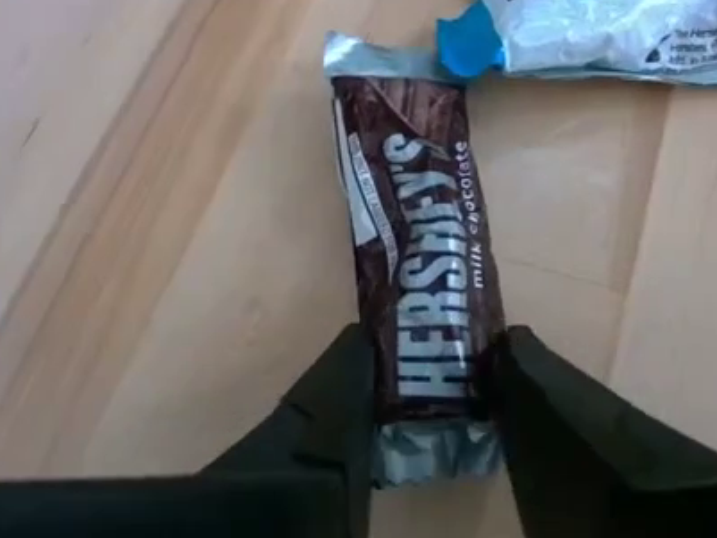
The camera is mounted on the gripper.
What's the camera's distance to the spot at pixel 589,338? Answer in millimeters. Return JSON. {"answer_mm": 102}
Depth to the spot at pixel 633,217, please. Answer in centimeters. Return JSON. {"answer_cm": 10.9}
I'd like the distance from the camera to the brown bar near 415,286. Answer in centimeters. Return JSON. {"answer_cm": 9.5}
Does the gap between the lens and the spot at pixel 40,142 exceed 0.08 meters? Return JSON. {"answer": true}
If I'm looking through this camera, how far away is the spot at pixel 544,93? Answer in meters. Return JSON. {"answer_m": 0.122}
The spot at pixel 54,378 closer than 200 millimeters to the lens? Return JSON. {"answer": true}
